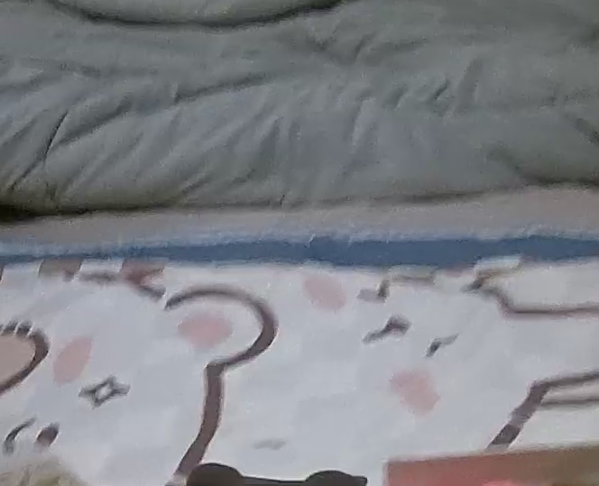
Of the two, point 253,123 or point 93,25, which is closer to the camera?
point 253,123

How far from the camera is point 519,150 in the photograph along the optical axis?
29.58 inches

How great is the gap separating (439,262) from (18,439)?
0.384 m

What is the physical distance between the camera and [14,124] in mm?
722

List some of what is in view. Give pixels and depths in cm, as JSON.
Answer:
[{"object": "blanket", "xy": [267, 342], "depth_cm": 49.9}, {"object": "rumpled grey duvet", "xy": [357, 80], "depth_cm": 80.4}]

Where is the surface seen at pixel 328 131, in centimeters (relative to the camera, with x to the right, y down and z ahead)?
(3.3, -12.8, 75.7)

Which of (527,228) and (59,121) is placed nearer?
(527,228)

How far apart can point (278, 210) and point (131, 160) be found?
17.6cm

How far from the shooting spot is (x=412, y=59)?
858 mm

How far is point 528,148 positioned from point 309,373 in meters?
0.436

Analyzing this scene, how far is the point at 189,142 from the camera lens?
749 millimetres

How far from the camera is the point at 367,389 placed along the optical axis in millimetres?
453

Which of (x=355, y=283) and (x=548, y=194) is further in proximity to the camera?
(x=548, y=194)

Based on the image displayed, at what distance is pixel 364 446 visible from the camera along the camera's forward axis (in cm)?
40.6

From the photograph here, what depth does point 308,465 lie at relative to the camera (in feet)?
1.289

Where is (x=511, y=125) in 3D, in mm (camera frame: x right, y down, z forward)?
(245, -144, 753)

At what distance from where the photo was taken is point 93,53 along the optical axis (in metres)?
0.859

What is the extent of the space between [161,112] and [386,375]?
0.453m
